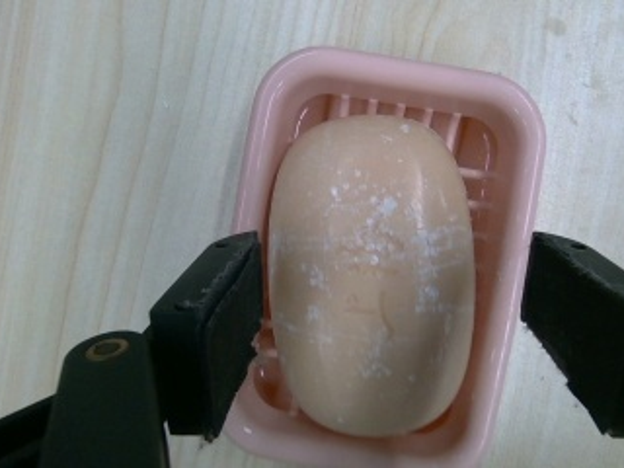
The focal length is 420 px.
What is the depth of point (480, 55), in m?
0.148
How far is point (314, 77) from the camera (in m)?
0.127
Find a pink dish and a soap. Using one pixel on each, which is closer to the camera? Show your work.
Pink dish: at (326, 82), depth ≈ 12.9 cm
Soap: at (373, 248), depth ≈ 8.9 cm
Comparison: 8.9 < 12.9
Closer: soap
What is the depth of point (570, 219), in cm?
15.0
